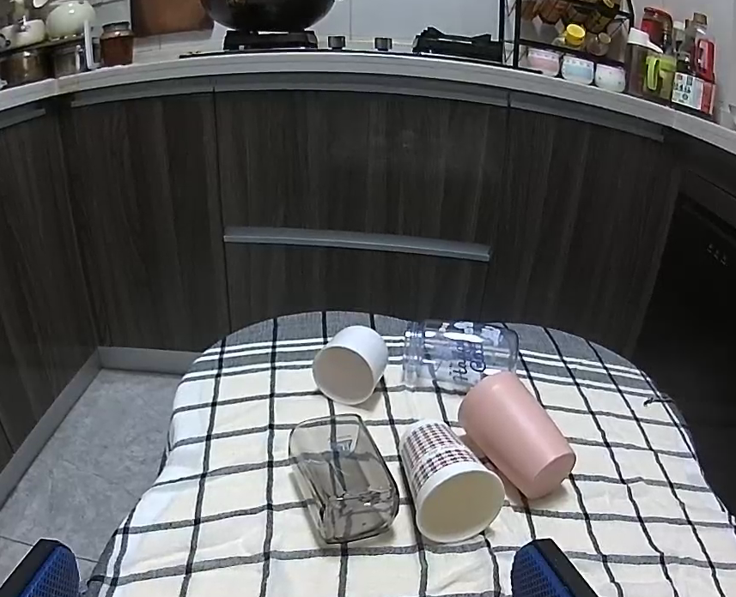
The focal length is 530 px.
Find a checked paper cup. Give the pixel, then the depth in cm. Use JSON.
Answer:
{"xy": [452, 482], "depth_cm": 36.9}

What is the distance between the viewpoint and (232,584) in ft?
1.090

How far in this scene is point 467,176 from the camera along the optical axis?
1083 millimetres

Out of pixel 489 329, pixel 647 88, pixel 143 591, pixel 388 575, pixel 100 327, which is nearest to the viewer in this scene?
pixel 143 591

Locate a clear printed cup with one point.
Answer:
(460,353)

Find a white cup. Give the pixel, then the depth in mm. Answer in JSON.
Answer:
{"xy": [350, 364], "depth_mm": 525}

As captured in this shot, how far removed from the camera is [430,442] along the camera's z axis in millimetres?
420

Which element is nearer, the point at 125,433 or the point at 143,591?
the point at 143,591

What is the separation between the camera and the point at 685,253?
97.5 cm

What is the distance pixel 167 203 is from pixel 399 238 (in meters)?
0.526

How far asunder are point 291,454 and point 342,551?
0.313 feet

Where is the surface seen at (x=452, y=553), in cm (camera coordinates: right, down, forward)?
(7.2, 19.8, 37.9)

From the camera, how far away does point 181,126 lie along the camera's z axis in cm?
104.9

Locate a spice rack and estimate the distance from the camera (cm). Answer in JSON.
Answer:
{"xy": [568, 19], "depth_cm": 128.4}

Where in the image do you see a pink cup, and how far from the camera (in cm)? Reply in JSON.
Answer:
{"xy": [516, 435], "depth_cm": 44.3}

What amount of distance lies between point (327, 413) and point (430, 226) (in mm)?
693

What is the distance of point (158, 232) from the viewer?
1.164 meters

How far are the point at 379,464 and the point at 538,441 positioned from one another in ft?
0.484

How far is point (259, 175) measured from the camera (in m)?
1.101

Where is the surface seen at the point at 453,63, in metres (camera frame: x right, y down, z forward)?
(0.178, -0.466, 0.963)

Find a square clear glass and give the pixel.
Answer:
(344, 479)

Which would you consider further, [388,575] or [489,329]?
[489,329]

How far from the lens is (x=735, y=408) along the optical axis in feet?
2.470
